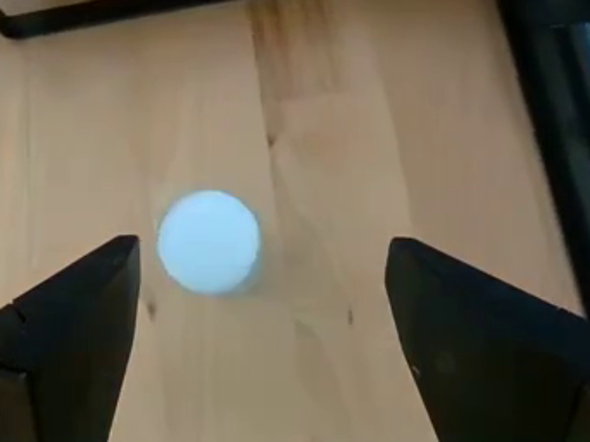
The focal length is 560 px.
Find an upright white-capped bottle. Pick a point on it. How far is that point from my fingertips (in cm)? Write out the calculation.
Where the fingertips would meet: at (265, 268), depth ≈ 11.0 cm
Upright white-capped bottle: at (209, 239), depth ≈ 14.4 cm
Ahead = object depth - fingertip depth = 14.4 - 11.0 = 3.4 cm
Right of the fingertips ≈ -1.1 cm
Down from the fingertips ≈ -0.2 cm
Straight-line distance = sqrt(ahead^2 + right^2 + down^2) = sqrt(3.4^2 + (-1.1)^2 + (-0.2)^2) = 3.6 cm
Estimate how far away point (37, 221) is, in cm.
21.7
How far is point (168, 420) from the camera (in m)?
0.19
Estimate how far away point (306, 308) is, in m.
0.20
